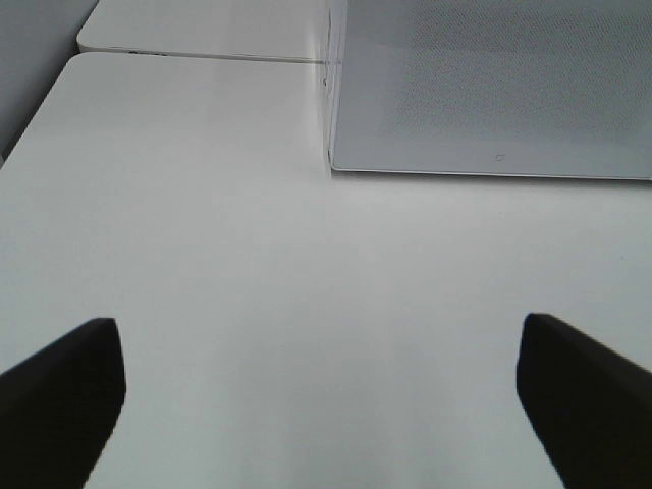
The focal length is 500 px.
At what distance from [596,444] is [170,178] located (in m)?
0.501

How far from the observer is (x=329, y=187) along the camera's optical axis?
53.6cm

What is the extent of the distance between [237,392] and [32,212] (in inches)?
11.23

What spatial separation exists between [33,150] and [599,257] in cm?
59.9

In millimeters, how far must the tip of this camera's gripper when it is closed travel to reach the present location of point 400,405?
286

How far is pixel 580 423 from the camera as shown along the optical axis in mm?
98

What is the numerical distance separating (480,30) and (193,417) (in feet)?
1.244

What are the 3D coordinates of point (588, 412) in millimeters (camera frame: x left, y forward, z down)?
(-49, 95, 36)

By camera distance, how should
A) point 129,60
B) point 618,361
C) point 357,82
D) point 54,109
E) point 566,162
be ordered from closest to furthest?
point 618,361
point 357,82
point 566,162
point 54,109
point 129,60

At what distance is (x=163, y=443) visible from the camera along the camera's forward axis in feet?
1.164

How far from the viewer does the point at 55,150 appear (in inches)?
22.07

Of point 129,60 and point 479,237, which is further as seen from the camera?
point 129,60

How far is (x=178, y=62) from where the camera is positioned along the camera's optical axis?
0.693 meters

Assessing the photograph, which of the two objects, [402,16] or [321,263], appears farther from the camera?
[321,263]

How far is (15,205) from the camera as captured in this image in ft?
1.649

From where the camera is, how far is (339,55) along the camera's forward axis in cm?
44.4

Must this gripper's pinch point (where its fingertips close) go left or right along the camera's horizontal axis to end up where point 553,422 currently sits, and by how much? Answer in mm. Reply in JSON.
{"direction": "right", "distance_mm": 49}

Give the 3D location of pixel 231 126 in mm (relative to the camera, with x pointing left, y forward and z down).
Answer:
(110, 602, -114)

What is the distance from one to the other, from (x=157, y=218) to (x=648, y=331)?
456mm

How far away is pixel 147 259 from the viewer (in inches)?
18.26

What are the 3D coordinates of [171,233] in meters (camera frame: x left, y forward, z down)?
(0.147, 0.486, 0.011)

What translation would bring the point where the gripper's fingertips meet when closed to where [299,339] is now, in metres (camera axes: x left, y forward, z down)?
(0.021, 0.293, 0.065)

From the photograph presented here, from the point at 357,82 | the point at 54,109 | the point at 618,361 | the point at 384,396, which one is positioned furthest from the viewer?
the point at 54,109

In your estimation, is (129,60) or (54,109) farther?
(129,60)

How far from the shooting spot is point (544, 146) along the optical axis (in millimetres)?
509

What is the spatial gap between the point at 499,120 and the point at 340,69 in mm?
163

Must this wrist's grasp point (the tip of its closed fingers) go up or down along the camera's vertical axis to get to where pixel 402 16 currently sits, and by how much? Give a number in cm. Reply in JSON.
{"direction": "up", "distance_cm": 19.8}
